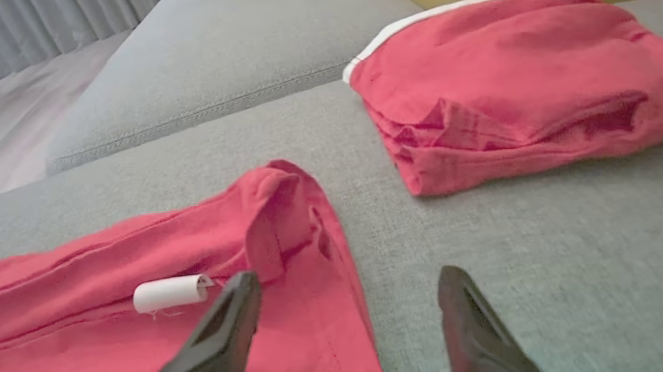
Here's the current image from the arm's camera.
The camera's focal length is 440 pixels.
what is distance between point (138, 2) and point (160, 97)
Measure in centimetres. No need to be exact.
Around 318cm, point to point.

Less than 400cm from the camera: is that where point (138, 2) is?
yes

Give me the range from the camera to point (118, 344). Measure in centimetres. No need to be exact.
I'd estimate 18cm.

